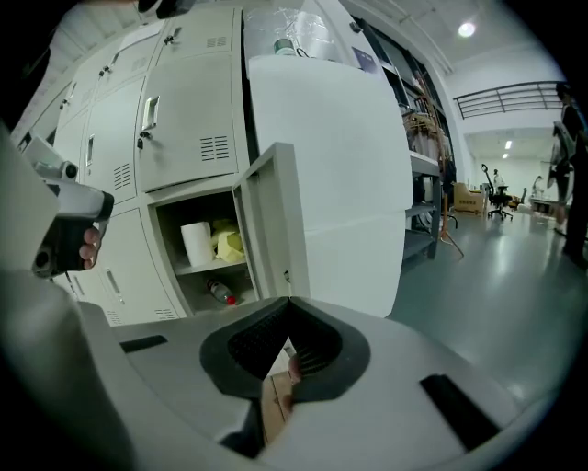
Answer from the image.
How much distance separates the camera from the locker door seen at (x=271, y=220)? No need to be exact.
Its depth is about 19 cm.
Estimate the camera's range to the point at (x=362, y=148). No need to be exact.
Approximately 33 cm.
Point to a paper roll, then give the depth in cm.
(x=196, y=242), 38 cm
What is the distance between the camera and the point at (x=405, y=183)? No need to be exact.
Looks like 39 cm.
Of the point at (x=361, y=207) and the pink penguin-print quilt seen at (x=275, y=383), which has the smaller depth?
I can't tell, because I don't see any pink penguin-print quilt.
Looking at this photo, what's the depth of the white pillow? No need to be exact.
This image doesn't seem to have a white pillow in it.
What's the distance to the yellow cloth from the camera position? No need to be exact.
Looks like 40 cm.
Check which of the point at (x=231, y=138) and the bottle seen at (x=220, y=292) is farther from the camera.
That would be the bottle seen at (x=220, y=292).
